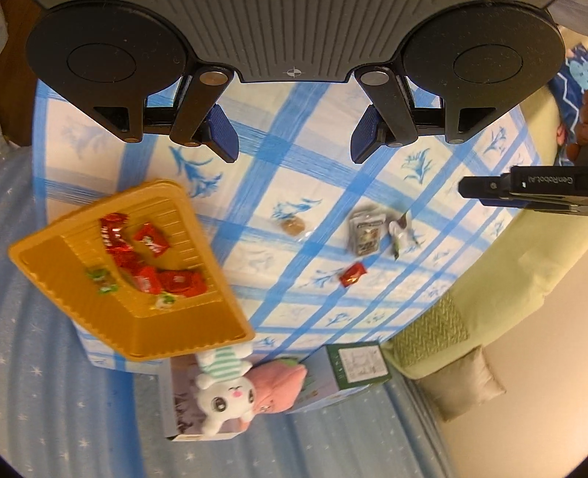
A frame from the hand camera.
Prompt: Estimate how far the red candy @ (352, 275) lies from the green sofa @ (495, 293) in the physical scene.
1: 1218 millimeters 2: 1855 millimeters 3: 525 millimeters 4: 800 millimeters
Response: 1

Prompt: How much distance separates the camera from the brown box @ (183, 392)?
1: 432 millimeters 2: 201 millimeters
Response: 1

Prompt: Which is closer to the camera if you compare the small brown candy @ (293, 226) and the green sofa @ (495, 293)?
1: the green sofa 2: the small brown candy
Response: 2

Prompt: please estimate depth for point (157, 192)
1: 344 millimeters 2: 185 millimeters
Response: 2

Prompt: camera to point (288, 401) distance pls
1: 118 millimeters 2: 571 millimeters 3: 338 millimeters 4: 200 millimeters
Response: 2

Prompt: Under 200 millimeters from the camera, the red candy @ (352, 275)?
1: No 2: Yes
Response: 1

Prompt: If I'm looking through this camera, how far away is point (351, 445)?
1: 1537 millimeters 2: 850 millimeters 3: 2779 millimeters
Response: 2

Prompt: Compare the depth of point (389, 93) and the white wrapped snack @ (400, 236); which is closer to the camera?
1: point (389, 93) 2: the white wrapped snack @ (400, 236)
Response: 1

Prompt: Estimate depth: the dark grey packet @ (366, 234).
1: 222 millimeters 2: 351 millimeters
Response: 2

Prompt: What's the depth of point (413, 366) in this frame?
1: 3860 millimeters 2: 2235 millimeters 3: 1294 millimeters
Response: 3

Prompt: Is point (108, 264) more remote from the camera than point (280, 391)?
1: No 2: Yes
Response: 1

